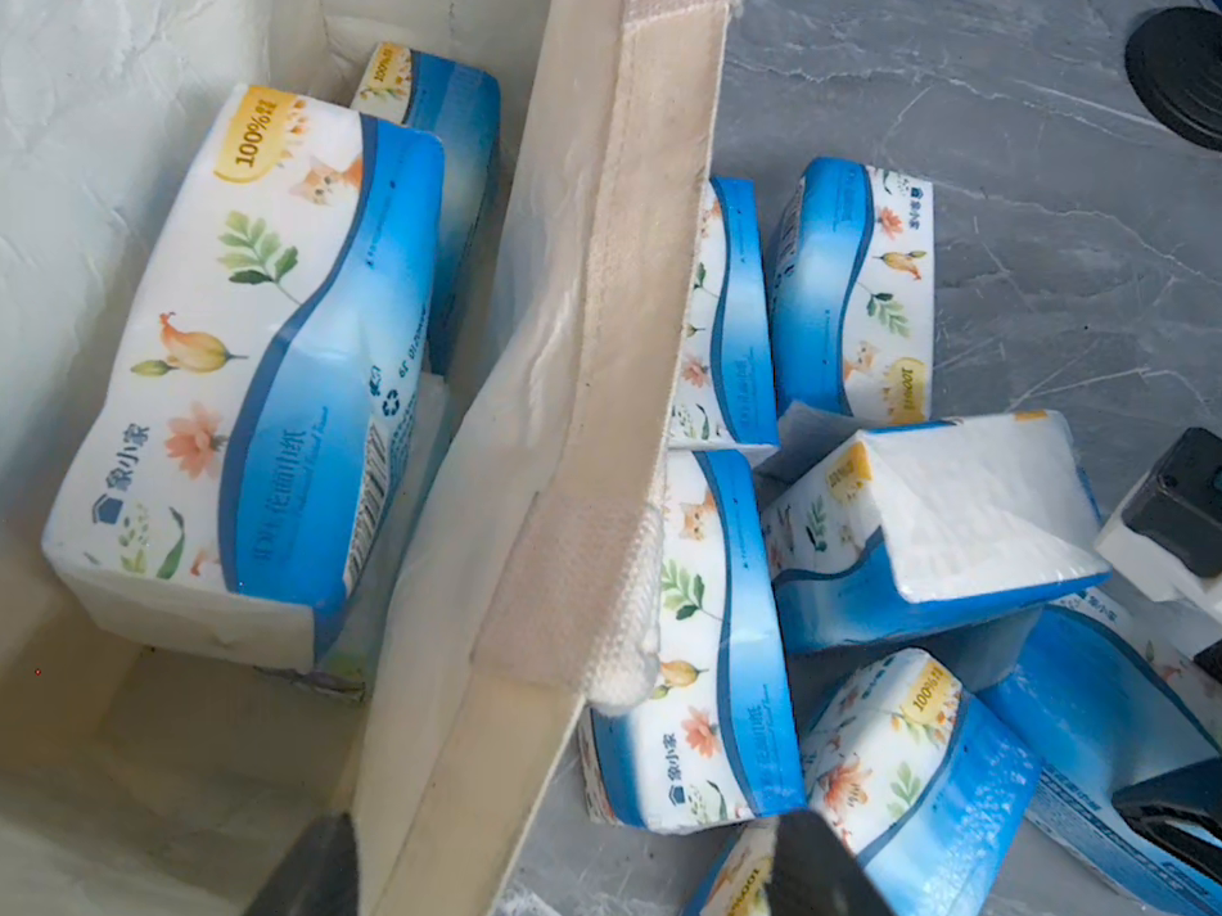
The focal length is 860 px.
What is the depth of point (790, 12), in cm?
60.4
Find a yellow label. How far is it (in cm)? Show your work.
Pixel: (269, 125)
Edge pixels: (235, 183), (286, 92)
Span in pixels = sqrt((286 - 235)^2 + (183 - 92)^2) = 104 px
Actual span ≈ 3.0 cm
Depth = focal length * actual span / span in pixels = 860 * 3.0 / 104 = 24.8 cm
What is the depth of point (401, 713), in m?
0.207
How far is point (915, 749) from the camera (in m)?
0.333
